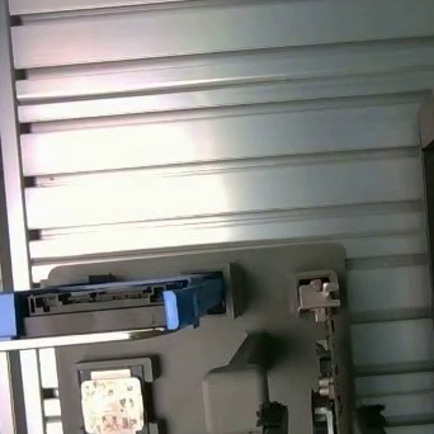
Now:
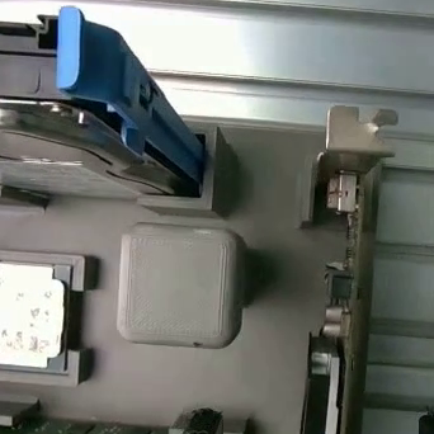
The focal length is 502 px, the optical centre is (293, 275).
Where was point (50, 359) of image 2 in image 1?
[137, 432]
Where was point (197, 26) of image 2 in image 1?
[200, 181]
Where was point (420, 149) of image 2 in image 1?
[370, 243]
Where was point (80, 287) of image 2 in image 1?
[150, 379]
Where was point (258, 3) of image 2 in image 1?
[238, 158]
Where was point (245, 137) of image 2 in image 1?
[246, 255]
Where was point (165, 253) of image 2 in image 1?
[227, 389]
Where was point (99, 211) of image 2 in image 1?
hidden
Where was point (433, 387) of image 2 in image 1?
[405, 408]
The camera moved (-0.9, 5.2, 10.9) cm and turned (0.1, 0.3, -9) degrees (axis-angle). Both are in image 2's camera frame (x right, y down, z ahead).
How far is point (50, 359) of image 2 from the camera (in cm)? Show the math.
Same point in image 1: (137, 432)
Lens distortion: small
Corrected for the turn = (137, 432) rotated by (-0.1, -0.3, 9) degrees = (111, 407)
Disparity in x = 111 - 50 = 61 px
Pixels from centre = 111 - 293 = -182 px
Depth = (focal length * move right - pixels from centre * move ahead) / disparity = (502 * (-0.9) - (-182) * 10.9) / 61 = (-451.8 - (-1983.8)) / 61 = 1532 / 61 = 25.1 cm
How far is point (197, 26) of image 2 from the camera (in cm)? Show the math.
Same point in image 1: (200, 181)
Lens distortion: small
Corrected for the turn = (200, 181) rotated by (-0.1, -0.3, 9) degrees = (213, 168)
Disparity in y = 168 - 26 = 142 px
Pixels from centre = 168 - 275 = -107 px
Depth = (focal length * move down - pixels from centre * move ahead) / disparity = (502 * 5.2 - (-107) * 10.9) / 142 = (2610.4 - (-1166.3)) / 142 = 3776.7 / 142 = 26.6 cm
